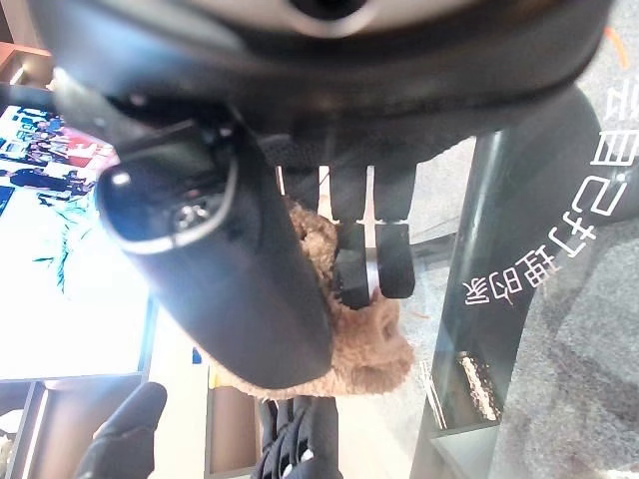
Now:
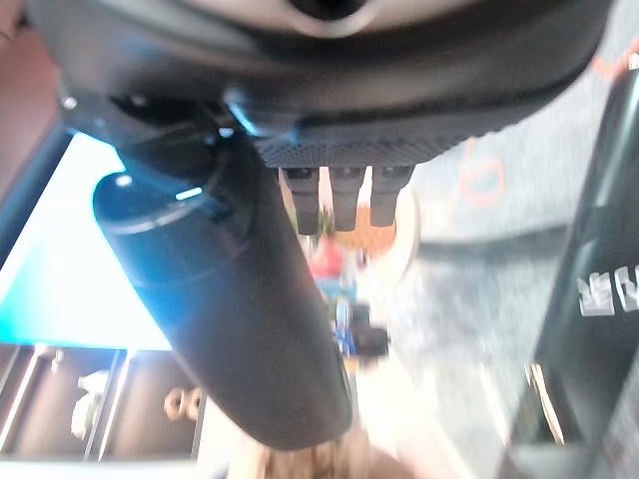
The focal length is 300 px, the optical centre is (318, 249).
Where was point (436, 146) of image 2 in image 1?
on the gripper
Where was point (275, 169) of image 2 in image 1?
on the gripper
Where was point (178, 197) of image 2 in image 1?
moved
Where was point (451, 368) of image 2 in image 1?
hidden
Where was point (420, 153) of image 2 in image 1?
on the gripper
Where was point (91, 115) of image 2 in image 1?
on the gripper
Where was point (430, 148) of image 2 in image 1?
on the gripper
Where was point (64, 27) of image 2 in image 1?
on the gripper
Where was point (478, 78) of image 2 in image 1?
on the gripper
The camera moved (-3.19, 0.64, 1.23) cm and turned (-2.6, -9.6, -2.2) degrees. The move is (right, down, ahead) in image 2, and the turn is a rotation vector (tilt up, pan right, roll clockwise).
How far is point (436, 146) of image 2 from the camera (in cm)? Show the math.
In image 1: it moves with the camera, so can't triangulate
Depth ≈ 6.5 cm
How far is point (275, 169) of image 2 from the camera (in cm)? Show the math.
In image 1: it moves with the camera, so can't triangulate
Depth ≈ 9.4 cm
